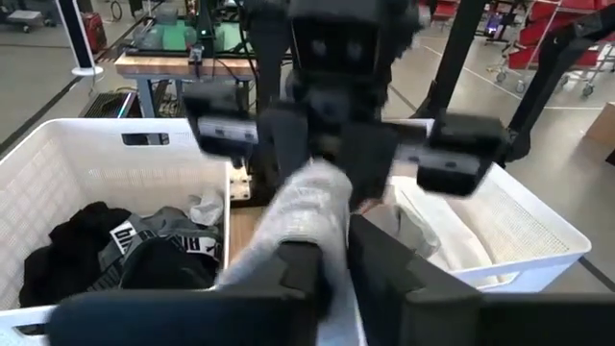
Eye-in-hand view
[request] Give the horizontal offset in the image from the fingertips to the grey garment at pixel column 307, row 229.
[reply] Left 1.1 centimetres
